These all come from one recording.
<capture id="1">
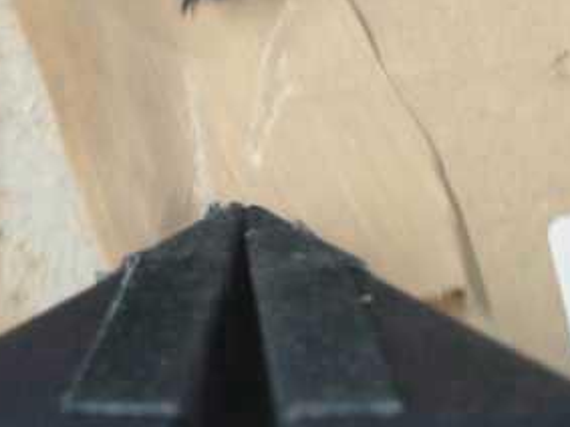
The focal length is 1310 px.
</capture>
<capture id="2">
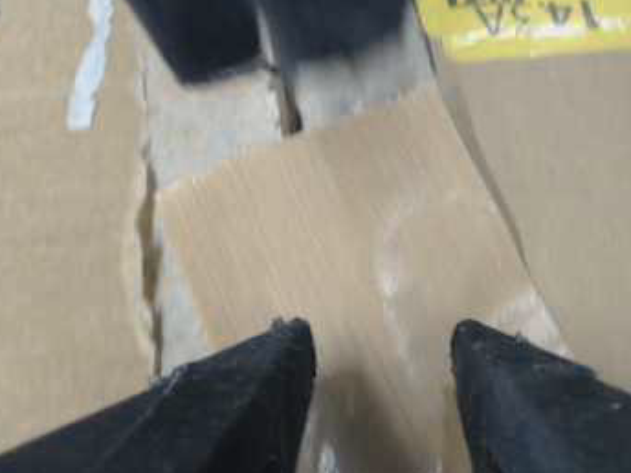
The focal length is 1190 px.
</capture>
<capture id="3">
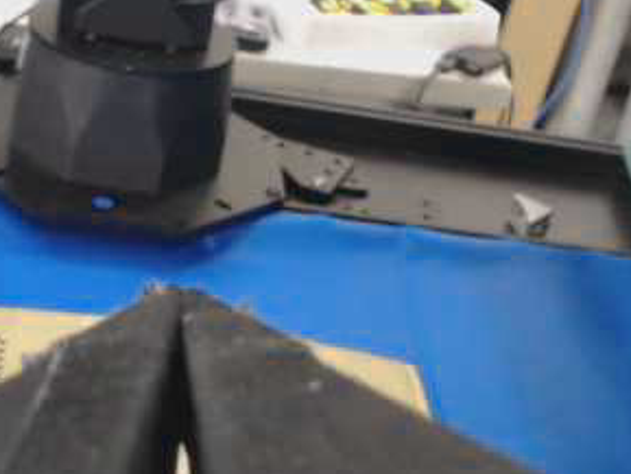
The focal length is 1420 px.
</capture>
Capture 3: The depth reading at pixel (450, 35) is 1.294 meters.
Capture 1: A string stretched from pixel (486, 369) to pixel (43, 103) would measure 0.097 meters.
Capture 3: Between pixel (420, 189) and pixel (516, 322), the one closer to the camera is pixel (516, 322).
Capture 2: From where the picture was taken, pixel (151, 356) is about 0.176 meters away.
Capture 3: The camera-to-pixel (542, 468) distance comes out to 0.683 meters.
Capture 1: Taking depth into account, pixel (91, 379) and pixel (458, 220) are 0.079 meters apart.
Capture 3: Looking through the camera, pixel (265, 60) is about 1.204 meters away.
